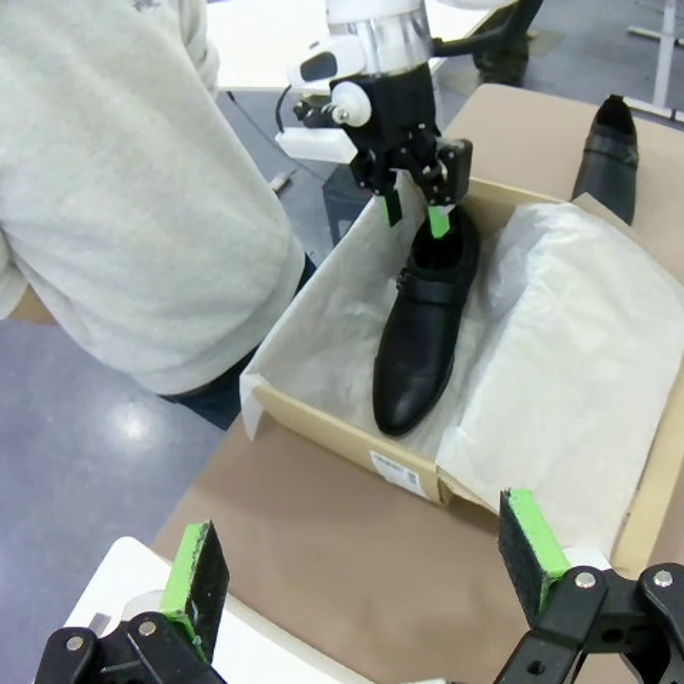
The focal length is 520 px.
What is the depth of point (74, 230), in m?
0.46
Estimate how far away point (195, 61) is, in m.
0.54
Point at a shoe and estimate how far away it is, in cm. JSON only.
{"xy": [415, 356], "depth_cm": 53.1}
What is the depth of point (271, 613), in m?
0.48
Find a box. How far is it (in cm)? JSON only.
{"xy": [490, 203], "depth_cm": 58.0}
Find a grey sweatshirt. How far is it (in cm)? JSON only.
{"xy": [73, 167], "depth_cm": 42.7}
